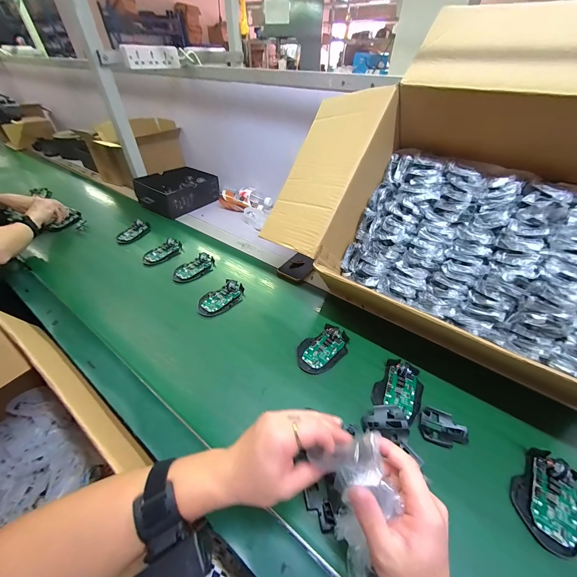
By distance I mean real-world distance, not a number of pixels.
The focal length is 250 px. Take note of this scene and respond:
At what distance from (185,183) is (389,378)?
996 mm

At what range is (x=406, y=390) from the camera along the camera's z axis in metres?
0.434

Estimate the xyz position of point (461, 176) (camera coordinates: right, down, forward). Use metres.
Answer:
(0.354, -0.230, 0.519)

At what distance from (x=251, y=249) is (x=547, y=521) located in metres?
0.731

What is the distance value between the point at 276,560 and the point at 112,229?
3.814 ft

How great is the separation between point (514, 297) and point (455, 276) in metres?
0.099

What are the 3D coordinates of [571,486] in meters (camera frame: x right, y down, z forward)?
(0.376, 0.263, 0.337)

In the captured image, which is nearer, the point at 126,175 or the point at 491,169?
the point at 491,169

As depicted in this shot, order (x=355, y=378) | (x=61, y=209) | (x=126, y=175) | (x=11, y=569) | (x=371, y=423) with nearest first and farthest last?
1. (x=11, y=569)
2. (x=371, y=423)
3. (x=355, y=378)
4. (x=61, y=209)
5. (x=126, y=175)

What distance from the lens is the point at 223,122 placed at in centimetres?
84.4

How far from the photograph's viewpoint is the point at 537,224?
0.463 meters

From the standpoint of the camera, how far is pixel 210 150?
3.048ft

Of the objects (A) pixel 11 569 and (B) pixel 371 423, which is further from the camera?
(B) pixel 371 423

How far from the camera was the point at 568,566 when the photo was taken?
0.286 meters

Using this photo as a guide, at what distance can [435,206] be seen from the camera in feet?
1.750

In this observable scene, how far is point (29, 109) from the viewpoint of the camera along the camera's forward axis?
1.371 meters

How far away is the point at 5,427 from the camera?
589mm

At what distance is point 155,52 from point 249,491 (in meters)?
1.052

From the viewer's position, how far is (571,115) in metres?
0.485

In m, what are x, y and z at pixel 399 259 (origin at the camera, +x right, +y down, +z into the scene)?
(0.239, -0.061, 0.546)

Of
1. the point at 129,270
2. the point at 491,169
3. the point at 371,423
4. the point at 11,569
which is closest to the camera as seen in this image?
the point at 11,569

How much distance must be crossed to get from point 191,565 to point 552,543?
41.0cm

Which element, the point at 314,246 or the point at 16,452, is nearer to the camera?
the point at 314,246
